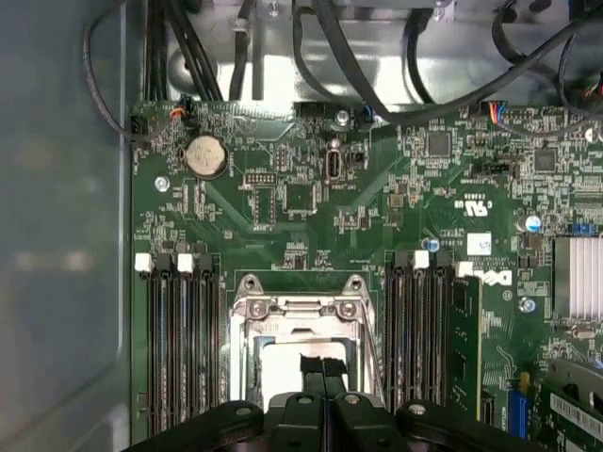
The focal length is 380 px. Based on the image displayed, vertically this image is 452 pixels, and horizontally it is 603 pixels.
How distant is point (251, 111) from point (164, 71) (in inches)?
2.38

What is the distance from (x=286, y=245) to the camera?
200 millimetres

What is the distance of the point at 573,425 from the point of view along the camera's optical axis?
160mm

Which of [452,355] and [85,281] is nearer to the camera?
[85,281]

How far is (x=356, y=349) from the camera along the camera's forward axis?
0.194 metres

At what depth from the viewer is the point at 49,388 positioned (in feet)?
0.447

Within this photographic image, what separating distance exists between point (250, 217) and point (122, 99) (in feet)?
0.291

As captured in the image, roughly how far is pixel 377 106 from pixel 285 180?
60mm

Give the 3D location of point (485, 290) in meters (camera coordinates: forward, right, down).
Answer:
(0.202, 0.101, 0.032)

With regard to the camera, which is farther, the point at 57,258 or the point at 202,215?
the point at 202,215

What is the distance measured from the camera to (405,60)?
21.3 centimetres

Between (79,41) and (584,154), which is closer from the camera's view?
(79,41)

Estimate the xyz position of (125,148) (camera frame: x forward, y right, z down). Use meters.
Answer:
(0.193, -0.090, -0.043)

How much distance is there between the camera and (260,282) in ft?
0.654

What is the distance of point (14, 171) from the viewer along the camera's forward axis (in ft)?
0.387

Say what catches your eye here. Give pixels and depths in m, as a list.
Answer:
- cpu [281,370]: 0.189 m

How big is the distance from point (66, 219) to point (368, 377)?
0.529ft

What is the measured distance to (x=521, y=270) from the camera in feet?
0.662
